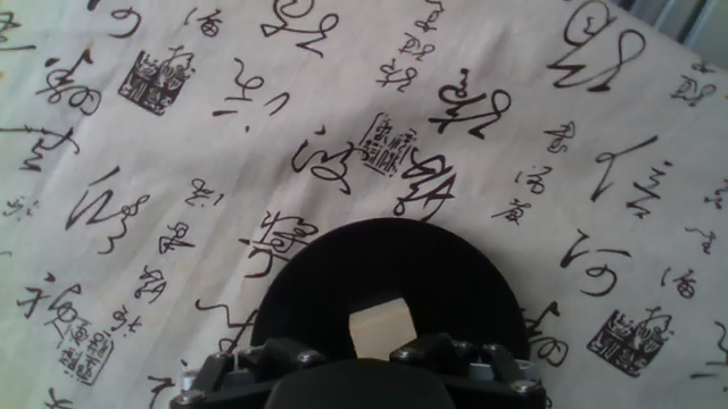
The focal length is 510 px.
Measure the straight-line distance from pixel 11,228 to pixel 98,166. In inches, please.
~2.3 inches
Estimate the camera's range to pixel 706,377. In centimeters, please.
~28.7 centimeters
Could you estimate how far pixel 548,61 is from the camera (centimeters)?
~28.6 centimeters
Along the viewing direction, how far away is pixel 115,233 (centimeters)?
~29.0 centimeters
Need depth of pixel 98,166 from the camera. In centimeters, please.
~29.1 centimeters
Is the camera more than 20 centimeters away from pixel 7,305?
yes
